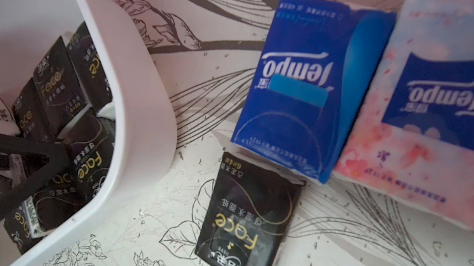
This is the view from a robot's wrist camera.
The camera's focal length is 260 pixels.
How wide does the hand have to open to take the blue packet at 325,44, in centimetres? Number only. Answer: 5.0
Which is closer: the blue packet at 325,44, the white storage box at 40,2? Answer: blue packet
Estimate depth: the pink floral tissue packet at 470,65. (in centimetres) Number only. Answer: 9.5
